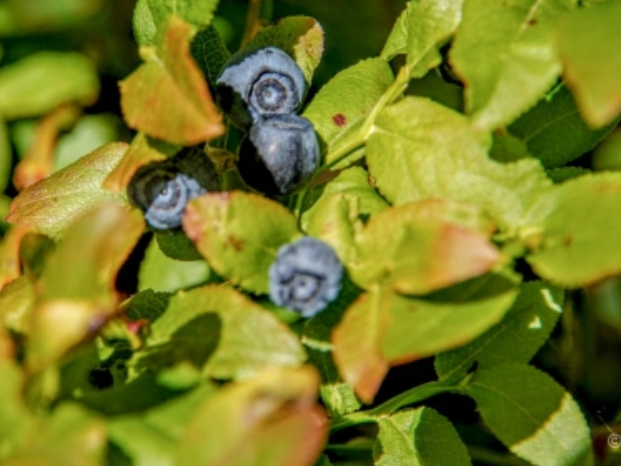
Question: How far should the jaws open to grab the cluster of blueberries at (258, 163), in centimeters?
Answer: 1.8

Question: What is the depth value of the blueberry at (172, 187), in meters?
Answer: 0.152

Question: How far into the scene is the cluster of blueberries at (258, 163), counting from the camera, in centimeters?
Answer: 15.4

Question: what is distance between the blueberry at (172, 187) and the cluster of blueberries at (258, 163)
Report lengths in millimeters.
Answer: 9

